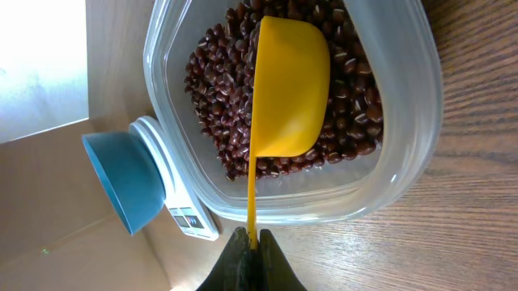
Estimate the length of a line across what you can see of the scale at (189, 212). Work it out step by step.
Real size ≈ 21.7 cm
Edges: (136, 120), (204, 238)
Apparent size = √((204 − 136)² + (238 − 120)²) = 136 px
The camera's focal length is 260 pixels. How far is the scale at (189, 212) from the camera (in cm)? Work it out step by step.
Distance = focal length × real size / apparent size = 260 × 21.7 / 136 = 41.5 cm
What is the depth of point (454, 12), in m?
0.103
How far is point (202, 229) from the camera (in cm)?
39.9
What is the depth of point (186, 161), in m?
0.181
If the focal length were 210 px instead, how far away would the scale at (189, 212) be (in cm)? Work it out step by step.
Distance = focal length × real size / apparent size = 210 × 21.7 / 136 = 33.5 cm
